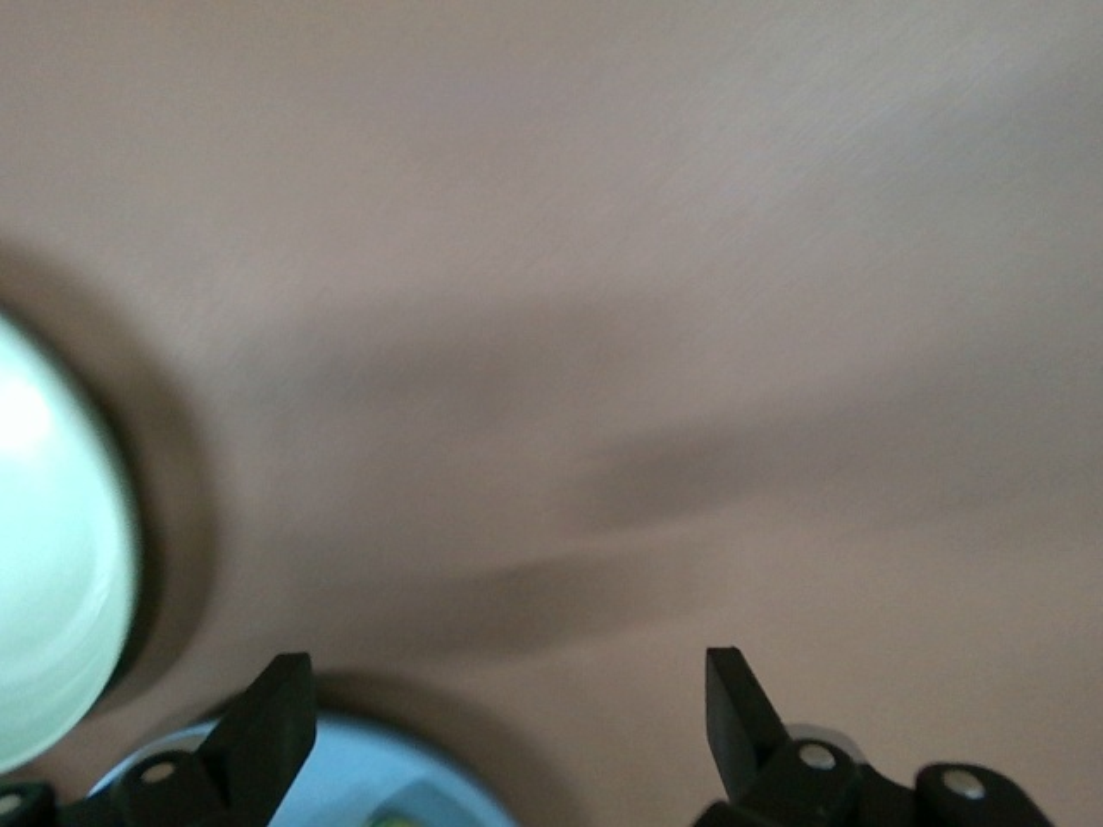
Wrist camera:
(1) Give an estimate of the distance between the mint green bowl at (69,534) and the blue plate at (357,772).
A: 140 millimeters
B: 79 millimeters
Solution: A
